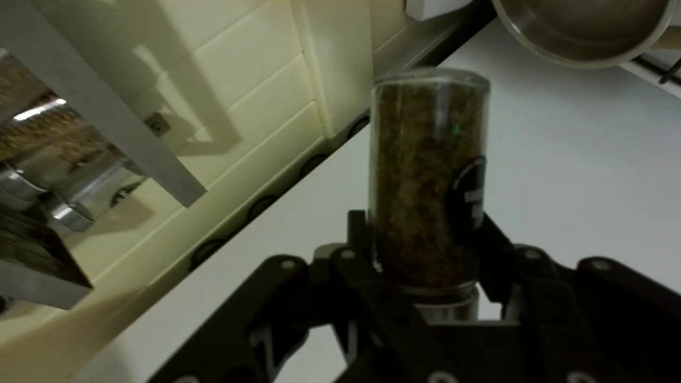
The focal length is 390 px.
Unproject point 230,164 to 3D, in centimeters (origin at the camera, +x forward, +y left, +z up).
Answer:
(50.5, 14.6, 3.7)

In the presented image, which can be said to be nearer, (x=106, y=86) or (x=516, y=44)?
(x=106, y=86)

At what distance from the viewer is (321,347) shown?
42.7 centimetres

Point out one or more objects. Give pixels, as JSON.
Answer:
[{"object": "glass spice jar", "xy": [428, 132]}]

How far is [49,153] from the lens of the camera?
286mm

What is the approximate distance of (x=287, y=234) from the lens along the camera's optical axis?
48.9cm

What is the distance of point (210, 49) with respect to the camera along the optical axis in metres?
0.38

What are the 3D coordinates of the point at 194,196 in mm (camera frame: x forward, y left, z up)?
(366, 139, -3)

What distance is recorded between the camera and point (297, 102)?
52.2 cm

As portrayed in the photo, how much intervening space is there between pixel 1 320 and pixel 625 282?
0.54m

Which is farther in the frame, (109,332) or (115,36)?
(109,332)

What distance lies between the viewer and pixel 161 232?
492 mm

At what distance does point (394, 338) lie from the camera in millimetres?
81

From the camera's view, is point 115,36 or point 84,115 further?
point 115,36

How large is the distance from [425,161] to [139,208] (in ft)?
1.32

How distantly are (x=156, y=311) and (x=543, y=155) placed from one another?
0.51 metres

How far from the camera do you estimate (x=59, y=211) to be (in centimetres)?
31.4

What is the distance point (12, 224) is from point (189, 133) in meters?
0.17
